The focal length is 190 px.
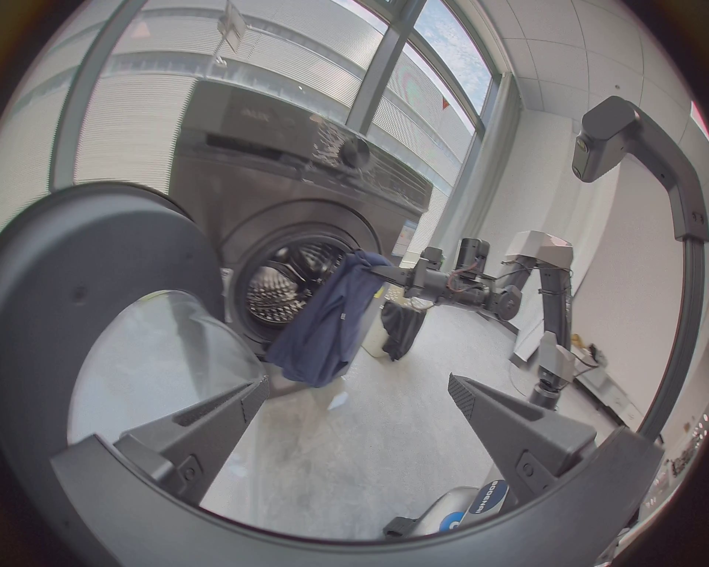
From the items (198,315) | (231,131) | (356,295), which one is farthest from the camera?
(356,295)

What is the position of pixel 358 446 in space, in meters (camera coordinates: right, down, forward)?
(0.016, 0.583, 0.556)

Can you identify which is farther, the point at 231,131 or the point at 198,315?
the point at 231,131

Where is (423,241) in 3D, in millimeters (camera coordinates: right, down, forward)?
(802, -469, 2097)

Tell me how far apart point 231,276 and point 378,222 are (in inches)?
13.70

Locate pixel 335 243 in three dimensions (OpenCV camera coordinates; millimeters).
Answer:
(-41, -87, 421)

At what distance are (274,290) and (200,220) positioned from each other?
0.487 m

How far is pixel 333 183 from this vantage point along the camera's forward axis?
1.106 feet

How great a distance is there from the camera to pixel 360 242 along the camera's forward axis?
0.468 m

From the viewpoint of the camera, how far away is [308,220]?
363 mm

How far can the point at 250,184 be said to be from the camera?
26.4cm

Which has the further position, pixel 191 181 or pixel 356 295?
pixel 356 295

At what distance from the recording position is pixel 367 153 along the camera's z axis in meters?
0.330

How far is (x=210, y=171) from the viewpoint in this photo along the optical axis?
0.718 feet

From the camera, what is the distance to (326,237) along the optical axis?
1.317 feet

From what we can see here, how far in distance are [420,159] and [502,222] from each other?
4.049 ft

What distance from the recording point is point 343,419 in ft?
2.098

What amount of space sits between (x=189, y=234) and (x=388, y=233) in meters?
0.433

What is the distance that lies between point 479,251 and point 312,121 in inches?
14.25

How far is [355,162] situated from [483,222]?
2.305 m

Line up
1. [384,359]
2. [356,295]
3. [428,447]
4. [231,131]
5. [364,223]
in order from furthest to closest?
[384,359]
[428,447]
[364,223]
[356,295]
[231,131]

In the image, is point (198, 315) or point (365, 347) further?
point (365, 347)

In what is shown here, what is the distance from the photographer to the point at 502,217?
5.832 feet
